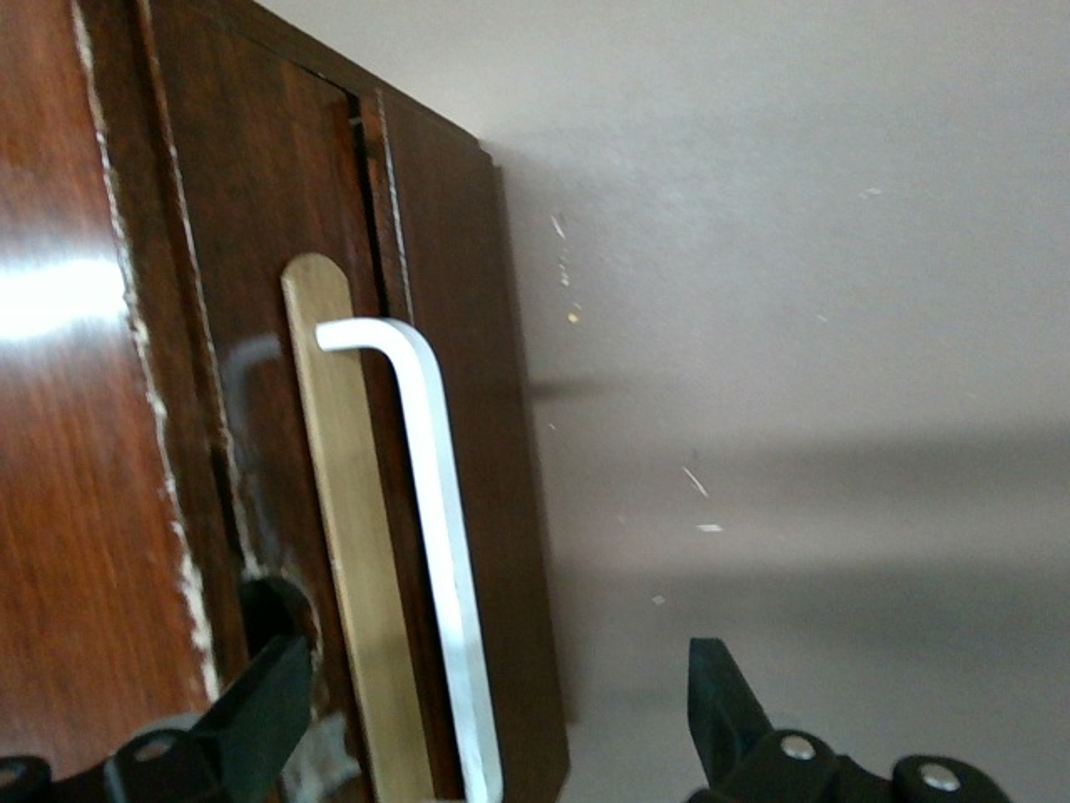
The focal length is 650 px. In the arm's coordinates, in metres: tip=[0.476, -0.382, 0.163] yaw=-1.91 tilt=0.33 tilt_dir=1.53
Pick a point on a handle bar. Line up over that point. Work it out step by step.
Handle bar: at (438, 551)
Where the gripper would land: (627, 471)
Offset right in the picture ≈ -0.024 m
Offset up in the picture ≈ 0.019 m (measured parallel to the ground, though from here the point appears below the landing spot)
Picture right, in the arm's axes = (cos(yaw), sin(yaw)) = (cos(-1.91), sin(-1.91)) = (-0.333, -0.943)
Picture up, in the arm's axes = (-sin(yaw), cos(yaw)) = (0.943, -0.333)
Move = offset right × picture right + offset up × picture up = -0.024 × (-0.333, -0.943) + 0.019 × (0.943, -0.333) = (0.026, 0.016) m
New position = tip + move = (0.476, -0.382) + (0.026, 0.016) = (0.502, -0.366) m
Distance to move = √(0.026² + 0.016²) = 0.031 m
Lined up before moving (within 0.02 m)? 0.031 ≥ 0.02, so no
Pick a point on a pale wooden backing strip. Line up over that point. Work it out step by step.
Pale wooden backing strip: at (343, 534)
Where the gripper would land: (627, 471)
Offset right in the picture ≈ -0.050 m
Offset up in the picture ≈ 0.023 m (measured parallel to the ground, though from here the point appears below the landing spot)
Picture right, in the arm's axes = (cos(yaw), sin(yaw)) = (cos(-1.91), sin(-1.91)) = (-0.333, -0.943)
Picture up, in the arm's axes = (-sin(yaw), cos(yaw)) = (0.943, -0.333)
Move = offset right × picture right + offset up × picture up = -0.050 × (-0.333, -0.943) + 0.023 × (0.943, -0.333) = (0.038, 0.039) m
New position = tip + move = (0.476, -0.382) + (0.038, 0.039) = (0.514, -0.343) m
Distance to move = √(0.038² + 0.039²) = 0.054 m
Lined up before moving (within 0.02 m)? 0.054 ≥ 0.02, so no
